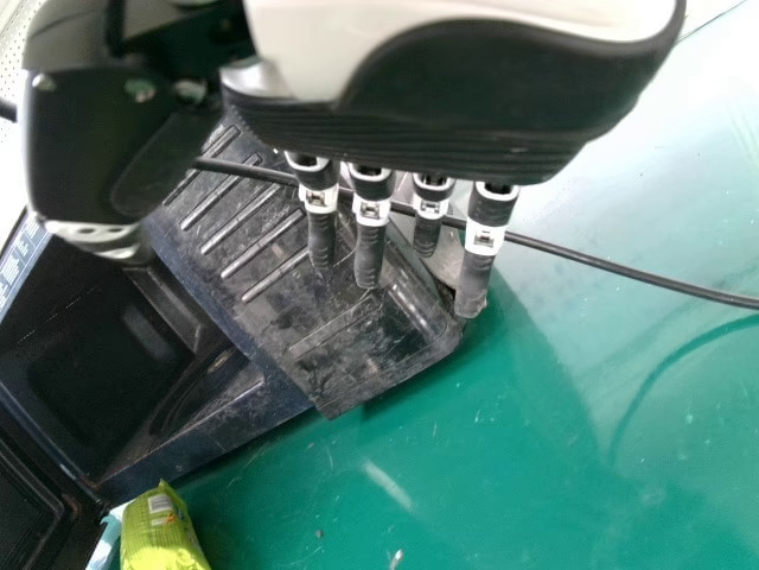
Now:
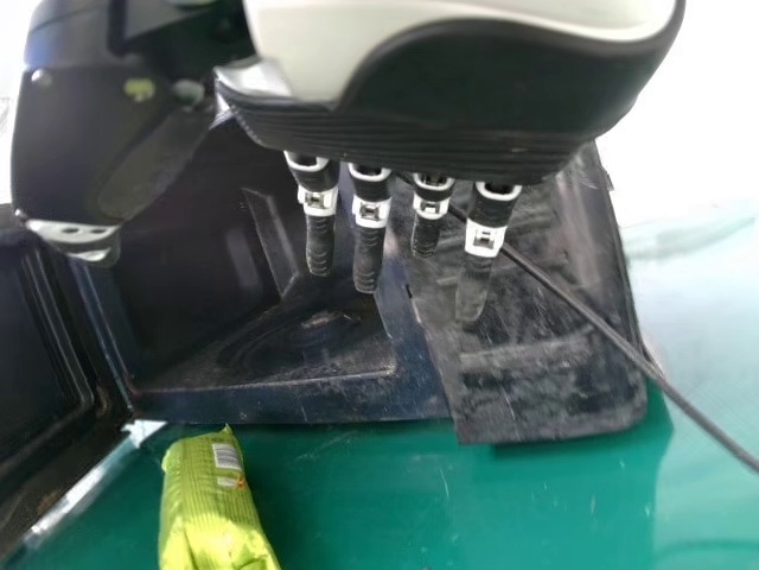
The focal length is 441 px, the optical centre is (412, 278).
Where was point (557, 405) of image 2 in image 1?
[382, 357]
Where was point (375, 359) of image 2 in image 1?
[253, 377]
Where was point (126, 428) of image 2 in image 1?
[102, 520]
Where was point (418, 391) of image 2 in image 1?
[289, 389]
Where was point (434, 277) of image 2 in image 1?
[237, 294]
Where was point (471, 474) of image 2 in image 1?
[348, 441]
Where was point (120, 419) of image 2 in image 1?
[94, 515]
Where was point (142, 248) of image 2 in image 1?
[53, 361]
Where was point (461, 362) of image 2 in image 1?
[292, 354]
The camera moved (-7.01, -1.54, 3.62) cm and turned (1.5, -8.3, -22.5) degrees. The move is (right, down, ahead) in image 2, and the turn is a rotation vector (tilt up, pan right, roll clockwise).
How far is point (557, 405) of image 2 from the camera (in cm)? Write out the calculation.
Same point in image 1: (382, 357)
Lens distortion: too large to triangulate
Estimated depth ≈ 20.7 cm
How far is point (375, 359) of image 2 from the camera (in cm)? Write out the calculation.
Same point in image 1: (253, 377)
Lens distortion: too large to triangulate
Estimated depth ≈ 29.9 cm
